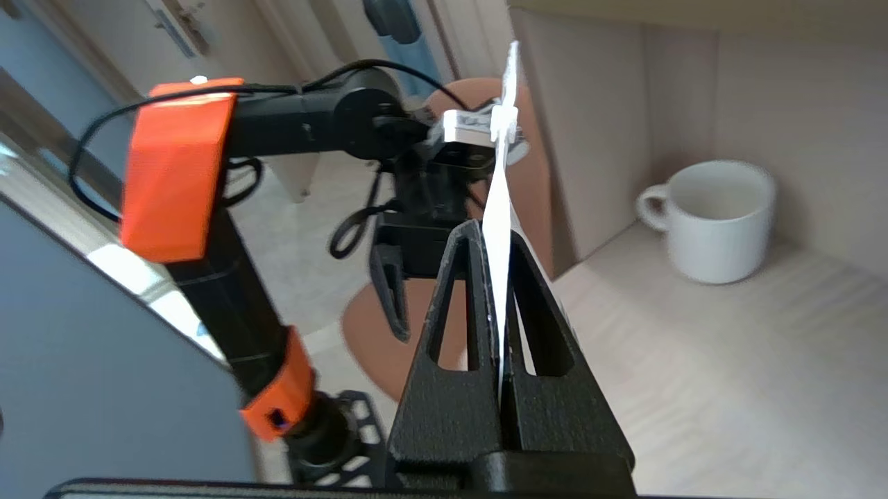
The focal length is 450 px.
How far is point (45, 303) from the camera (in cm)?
92.7
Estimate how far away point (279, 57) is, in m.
2.12
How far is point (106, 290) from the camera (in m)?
1.11
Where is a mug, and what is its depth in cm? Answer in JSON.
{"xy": [714, 222], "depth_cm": 40.4}
